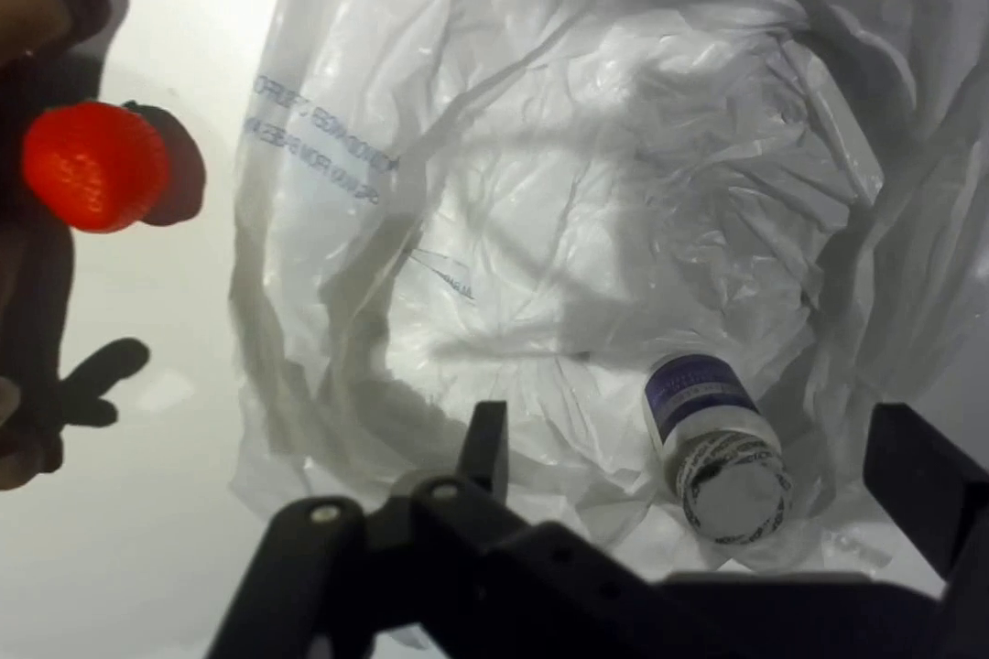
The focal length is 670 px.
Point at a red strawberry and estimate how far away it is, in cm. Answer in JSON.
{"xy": [97, 167], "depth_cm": 22.9}
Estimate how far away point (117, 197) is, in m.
0.23
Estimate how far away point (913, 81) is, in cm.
24.9
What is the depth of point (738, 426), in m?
0.24
